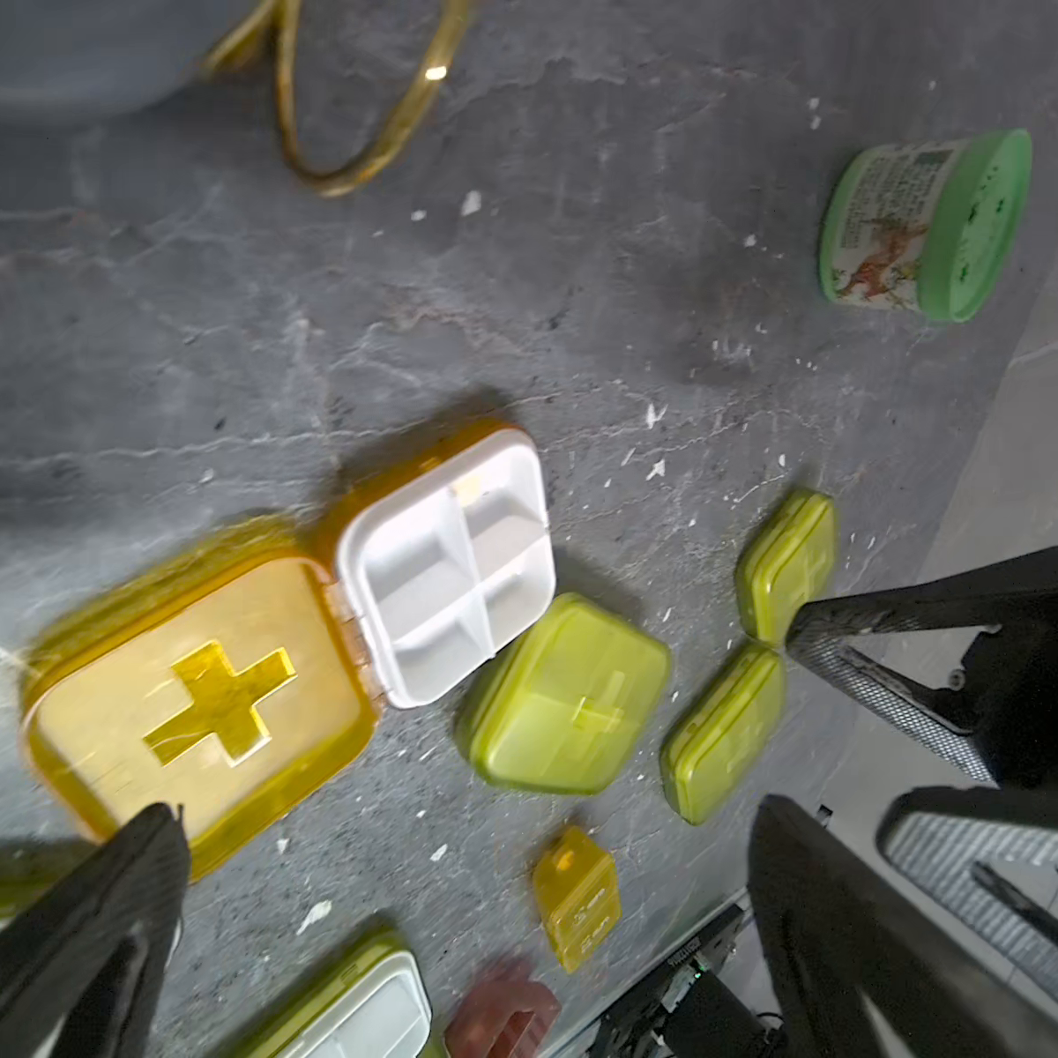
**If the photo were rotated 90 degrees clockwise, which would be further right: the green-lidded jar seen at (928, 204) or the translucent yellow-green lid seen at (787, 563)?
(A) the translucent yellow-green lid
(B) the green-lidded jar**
(B)

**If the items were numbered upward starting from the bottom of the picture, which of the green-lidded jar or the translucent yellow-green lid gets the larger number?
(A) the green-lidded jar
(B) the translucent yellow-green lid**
(A)

